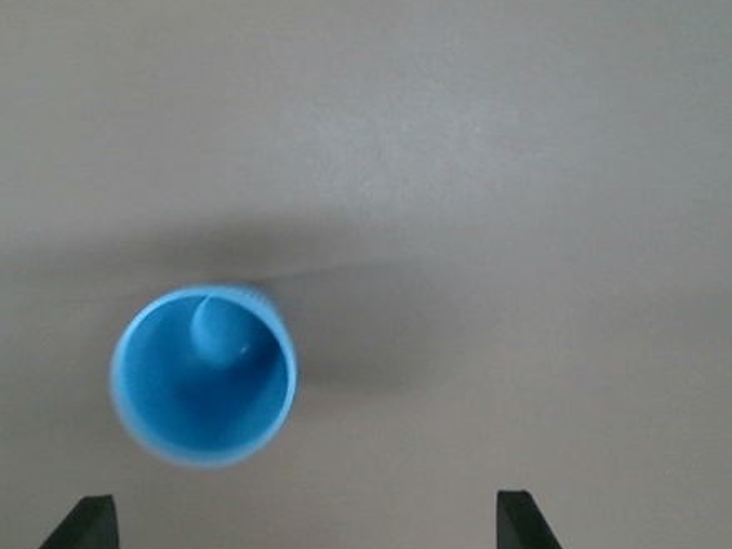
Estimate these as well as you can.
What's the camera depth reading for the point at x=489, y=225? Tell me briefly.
In this image, the depth of the point at x=489, y=225 is roughly 15.7 inches.

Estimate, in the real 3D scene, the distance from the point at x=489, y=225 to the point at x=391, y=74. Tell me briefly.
The point at x=489, y=225 and the point at x=391, y=74 sit about 4.3 inches from each other.

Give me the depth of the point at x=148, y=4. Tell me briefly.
The z-distance from the camera to the point at x=148, y=4 is 14.4 inches.

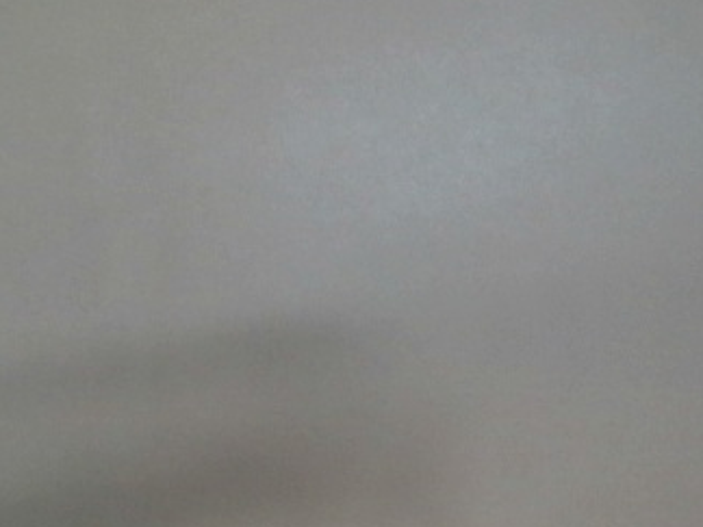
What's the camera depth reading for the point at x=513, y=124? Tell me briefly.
In this image, the depth of the point at x=513, y=124 is roughly 23.8 inches.

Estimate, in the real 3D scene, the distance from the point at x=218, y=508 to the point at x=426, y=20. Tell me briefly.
The point at x=218, y=508 and the point at x=426, y=20 sit about 15.0 inches from each other.

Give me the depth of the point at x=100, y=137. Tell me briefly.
The z-distance from the camera to the point at x=100, y=137 is 23.5 inches.

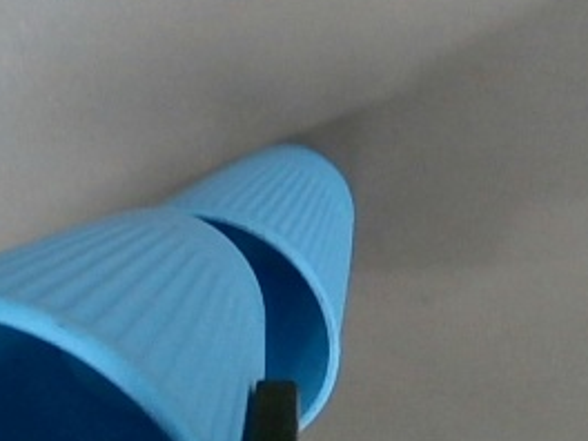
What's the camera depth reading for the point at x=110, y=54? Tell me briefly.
In this image, the depth of the point at x=110, y=54 is roughly 13.7 inches.

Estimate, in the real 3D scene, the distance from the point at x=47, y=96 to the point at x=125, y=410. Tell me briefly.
The point at x=47, y=96 and the point at x=125, y=410 sit about 7.3 inches from each other.

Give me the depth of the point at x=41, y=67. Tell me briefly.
The z-distance from the camera to the point at x=41, y=67 is 14.1 inches.

